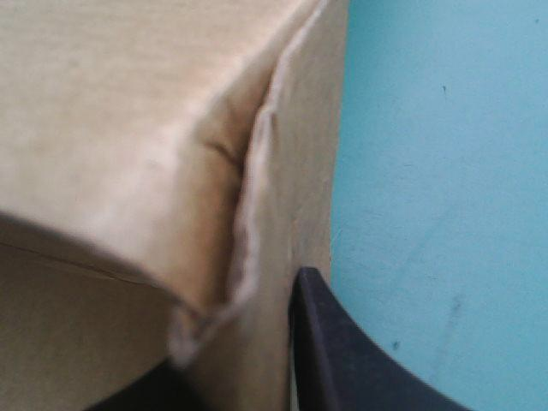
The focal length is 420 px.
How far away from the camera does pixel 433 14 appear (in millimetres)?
315

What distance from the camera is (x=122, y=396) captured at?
6.1cm

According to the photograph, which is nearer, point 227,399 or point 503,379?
point 227,399

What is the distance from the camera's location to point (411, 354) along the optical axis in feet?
0.69

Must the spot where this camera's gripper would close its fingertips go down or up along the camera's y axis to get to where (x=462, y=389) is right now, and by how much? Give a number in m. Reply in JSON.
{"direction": "down", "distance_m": 0.064}

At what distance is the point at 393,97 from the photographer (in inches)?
11.20

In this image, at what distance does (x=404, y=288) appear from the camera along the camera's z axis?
8.91 inches

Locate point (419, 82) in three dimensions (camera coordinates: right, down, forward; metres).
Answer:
(0.099, -0.069, 0.287)

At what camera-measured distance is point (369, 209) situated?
0.25 m

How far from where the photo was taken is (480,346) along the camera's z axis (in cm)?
20.8

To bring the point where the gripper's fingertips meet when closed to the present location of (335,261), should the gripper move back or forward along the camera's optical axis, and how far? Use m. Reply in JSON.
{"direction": "forward", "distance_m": 0.117}

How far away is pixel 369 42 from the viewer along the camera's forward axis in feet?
1.02

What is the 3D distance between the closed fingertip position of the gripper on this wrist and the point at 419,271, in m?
0.13

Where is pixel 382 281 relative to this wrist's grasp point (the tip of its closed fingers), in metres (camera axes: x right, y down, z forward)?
(0.058, 0.020, 0.108)

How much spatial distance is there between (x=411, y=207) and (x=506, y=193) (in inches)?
2.06

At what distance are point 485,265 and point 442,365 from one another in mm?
57

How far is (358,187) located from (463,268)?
0.238 ft

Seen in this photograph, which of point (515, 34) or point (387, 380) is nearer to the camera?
point (387, 380)

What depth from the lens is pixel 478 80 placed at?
0.28 metres

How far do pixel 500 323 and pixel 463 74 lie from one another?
6.30 inches

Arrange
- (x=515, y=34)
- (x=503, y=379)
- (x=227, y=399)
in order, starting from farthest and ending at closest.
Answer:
1. (x=515, y=34)
2. (x=503, y=379)
3. (x=227, y=399)

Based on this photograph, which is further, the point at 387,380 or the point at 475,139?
the point at 475,139

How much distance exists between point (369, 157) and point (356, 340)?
19.6 centimetres

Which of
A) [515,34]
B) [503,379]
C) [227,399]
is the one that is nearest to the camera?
[227,399]

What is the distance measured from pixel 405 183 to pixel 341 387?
0.20 m

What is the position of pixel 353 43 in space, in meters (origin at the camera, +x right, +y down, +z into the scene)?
(0.059, -0.105, 0.315)

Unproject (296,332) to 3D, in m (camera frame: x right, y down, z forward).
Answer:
(0.006, 0.036, 0.103)
